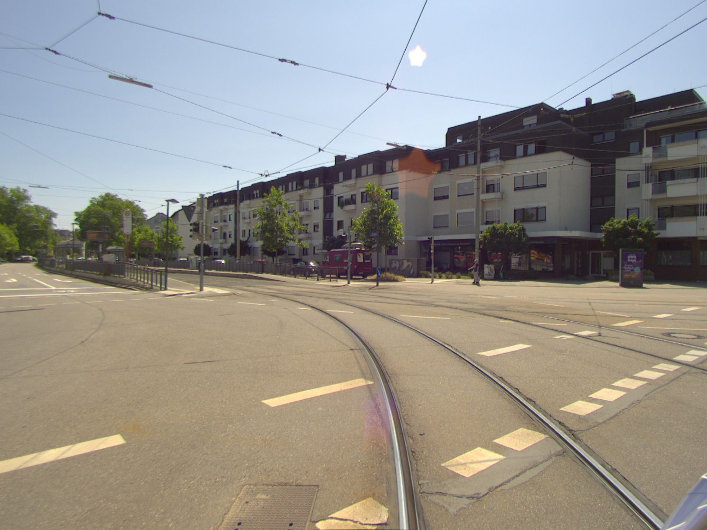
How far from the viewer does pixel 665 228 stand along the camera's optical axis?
3311 cm

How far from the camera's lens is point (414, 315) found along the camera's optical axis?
468 inches

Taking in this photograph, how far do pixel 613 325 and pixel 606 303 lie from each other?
18.8ft

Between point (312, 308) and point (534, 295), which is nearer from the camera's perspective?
point (312, 308)

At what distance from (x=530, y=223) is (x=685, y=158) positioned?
40.1 ft

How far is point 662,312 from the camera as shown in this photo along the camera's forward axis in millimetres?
12642

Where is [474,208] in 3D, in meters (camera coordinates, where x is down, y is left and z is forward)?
(-5.08, -11.36, 40.79)

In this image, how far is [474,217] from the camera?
40886 mm

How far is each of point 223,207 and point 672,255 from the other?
6249 centimetres

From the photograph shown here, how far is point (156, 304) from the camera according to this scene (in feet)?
49.8

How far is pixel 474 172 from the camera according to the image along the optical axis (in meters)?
40.8

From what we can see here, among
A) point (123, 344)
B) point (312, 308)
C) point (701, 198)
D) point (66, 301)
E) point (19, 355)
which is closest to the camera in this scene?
point (19, 355)

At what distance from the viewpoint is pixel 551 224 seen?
117ft

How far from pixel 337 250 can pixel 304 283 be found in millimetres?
11181

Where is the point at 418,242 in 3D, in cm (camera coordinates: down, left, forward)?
(-225, -670, 4467)

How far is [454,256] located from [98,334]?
3679 centimetres

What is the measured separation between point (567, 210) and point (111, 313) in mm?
34105

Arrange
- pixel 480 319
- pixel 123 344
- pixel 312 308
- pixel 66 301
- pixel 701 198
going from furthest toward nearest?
1. pixel 701 198
2. pixel 66 301
3. pixel 312 308
4. pixel 480 319
5. pixel 123 344

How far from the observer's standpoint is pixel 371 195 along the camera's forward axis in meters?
34.2

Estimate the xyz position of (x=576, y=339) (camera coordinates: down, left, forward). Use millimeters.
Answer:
(1372, -4249, 8280)

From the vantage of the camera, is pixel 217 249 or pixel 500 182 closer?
pixel 500 182

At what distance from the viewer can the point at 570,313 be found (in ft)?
40.9

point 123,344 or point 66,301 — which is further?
point 66,301
